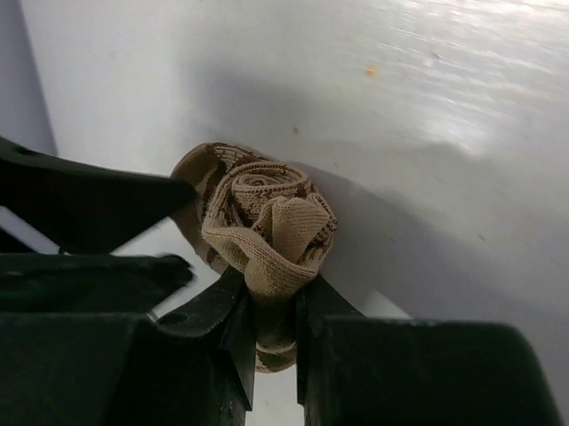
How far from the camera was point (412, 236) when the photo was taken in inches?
4.82

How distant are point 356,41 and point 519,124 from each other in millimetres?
57

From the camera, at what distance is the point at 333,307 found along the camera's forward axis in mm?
83

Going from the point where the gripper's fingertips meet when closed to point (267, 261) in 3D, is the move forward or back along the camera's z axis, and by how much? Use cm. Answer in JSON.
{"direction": "back", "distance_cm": 4.7}

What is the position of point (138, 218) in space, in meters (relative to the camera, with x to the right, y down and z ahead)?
(-0.079, 0.004, 0.180)

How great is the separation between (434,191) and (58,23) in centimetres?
41.1

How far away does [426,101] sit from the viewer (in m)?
0.105

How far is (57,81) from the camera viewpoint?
0.422 metres

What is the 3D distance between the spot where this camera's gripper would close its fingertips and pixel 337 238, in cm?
2.6

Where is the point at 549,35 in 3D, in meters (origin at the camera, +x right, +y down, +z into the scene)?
(0.060, -0.041, 0.080)

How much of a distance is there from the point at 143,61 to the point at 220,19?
0.098 m

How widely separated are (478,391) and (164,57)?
23.3 centimetres

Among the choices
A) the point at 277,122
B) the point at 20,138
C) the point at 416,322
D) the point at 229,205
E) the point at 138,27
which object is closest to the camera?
the point at 416,322

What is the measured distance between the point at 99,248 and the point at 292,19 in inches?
5.84

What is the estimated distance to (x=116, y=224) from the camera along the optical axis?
179mm

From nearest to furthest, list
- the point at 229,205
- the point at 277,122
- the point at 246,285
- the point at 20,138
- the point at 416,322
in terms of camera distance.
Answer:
the point at 416,322 → the point at 246,285 → the point at 229,205 → the point at 277,122 → the point at 20,138

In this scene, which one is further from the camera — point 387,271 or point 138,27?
point 138,27

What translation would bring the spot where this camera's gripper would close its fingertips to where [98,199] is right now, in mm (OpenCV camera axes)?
(-90, -24, 21)

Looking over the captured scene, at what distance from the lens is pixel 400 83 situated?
10.9 centimetres

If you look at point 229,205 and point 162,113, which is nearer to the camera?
point 229,205

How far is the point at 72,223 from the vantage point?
174mm

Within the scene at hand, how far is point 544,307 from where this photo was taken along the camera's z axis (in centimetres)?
9.8

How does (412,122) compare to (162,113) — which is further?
(162,113)

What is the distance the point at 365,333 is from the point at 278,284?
69 mm

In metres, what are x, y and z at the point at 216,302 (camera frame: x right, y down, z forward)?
(-0.019, 0.022, 0.086)

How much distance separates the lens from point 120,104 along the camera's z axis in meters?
0.288

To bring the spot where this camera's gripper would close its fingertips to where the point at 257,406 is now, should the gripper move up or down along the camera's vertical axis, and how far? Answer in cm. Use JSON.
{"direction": "down", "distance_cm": 2.9}
